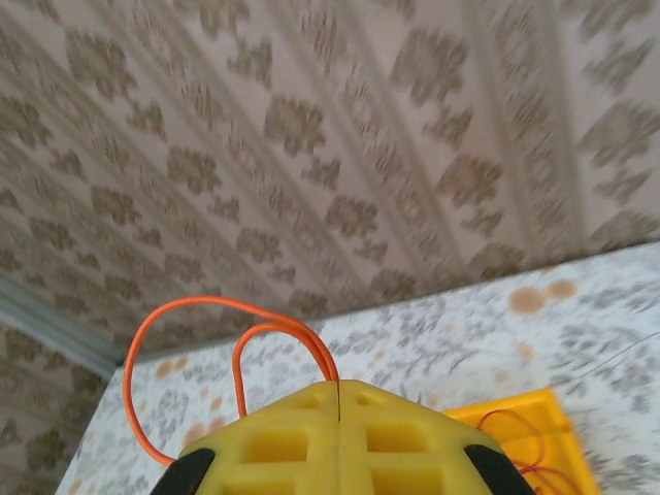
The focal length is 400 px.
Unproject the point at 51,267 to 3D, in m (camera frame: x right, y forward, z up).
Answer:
(-0.458, 0.648, -0.033)

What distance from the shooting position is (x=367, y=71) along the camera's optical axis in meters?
0.362

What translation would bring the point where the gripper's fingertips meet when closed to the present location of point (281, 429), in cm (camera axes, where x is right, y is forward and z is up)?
(-1.0, -2.3, 0.3)

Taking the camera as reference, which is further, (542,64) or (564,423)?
(542,64)

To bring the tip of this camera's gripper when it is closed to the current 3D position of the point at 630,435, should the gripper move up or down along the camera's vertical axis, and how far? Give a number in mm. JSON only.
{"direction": "down", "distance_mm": 131}

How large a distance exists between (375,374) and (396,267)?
143mm

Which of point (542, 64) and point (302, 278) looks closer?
point (542, 64)

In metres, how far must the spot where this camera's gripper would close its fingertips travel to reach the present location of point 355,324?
0.501

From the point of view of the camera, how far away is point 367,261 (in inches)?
21.40

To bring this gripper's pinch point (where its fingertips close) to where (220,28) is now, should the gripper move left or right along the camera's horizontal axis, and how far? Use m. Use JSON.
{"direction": "left", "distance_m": 0.100}

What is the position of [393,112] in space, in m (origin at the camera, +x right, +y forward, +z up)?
(0.058, 0.387, 0.129)

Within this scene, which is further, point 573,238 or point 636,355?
point 573,238

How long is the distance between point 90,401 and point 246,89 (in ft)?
2.420

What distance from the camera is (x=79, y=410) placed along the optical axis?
0.778 meters

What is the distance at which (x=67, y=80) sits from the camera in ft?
1.321

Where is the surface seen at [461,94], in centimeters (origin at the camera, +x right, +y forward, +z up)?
(11.7, 36.6, 14.0)

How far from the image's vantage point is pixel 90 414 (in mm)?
791

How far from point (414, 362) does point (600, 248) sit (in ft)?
0.862

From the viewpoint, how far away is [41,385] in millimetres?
729

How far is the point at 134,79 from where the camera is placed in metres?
0.393

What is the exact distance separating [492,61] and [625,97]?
124mm

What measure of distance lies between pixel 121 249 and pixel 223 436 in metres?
0.601

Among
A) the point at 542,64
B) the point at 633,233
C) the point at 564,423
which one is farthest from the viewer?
the point at 633,233

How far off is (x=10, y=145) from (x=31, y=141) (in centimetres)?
3.1

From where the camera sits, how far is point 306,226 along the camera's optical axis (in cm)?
51.1

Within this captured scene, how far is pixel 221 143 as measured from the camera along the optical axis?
0.436 metres

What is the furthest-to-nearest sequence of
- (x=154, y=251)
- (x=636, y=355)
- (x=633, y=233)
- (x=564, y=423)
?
(x=154, y=251), (x=633, y=233), (x=636, y=355), (x=564, y=423)
